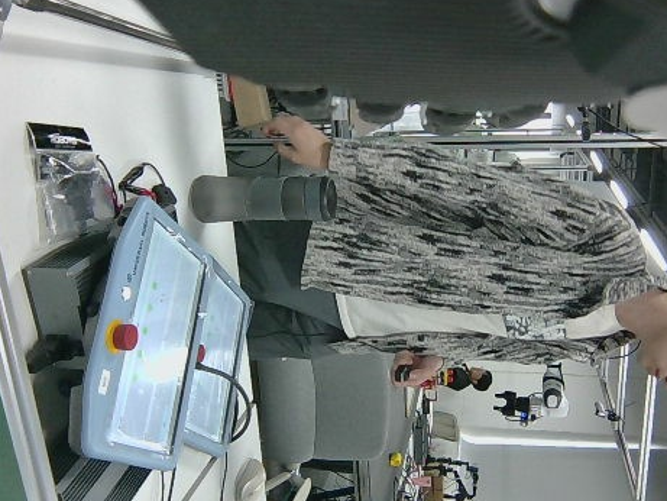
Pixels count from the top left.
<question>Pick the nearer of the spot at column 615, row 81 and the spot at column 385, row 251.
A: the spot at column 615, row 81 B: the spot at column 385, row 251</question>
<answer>A: the spot at column 615, row 81</answer>
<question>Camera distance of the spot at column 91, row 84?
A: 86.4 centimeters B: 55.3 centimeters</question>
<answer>A: 86.4 centimeters</answer>
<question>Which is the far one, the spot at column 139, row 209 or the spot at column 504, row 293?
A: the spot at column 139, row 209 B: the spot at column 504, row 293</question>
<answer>B: the spot at column 504, row 293</answer>
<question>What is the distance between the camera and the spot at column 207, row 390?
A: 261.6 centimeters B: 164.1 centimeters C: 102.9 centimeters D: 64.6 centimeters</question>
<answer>C: 102.9 centimeters</answer>
